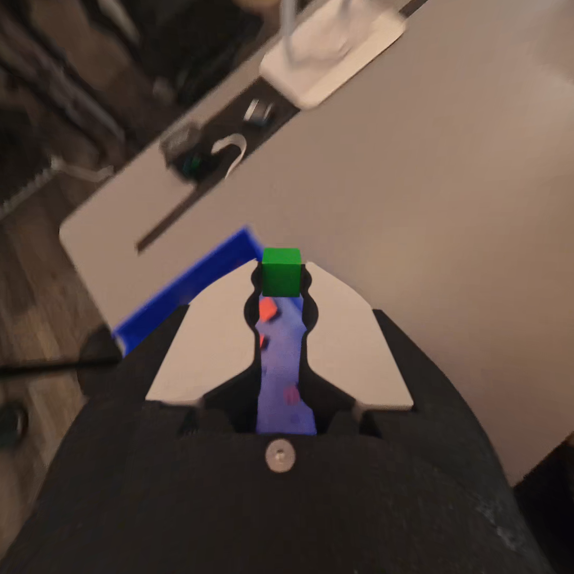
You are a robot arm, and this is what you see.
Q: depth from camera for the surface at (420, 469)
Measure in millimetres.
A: 49 mm
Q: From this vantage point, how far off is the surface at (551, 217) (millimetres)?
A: 337 mm
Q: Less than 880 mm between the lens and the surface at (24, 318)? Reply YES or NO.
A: NO
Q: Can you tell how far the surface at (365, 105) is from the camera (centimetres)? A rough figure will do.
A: 42 cm
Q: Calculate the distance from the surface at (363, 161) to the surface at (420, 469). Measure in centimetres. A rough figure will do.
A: 44 cm
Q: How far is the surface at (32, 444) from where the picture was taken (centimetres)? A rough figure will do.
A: 124 cm
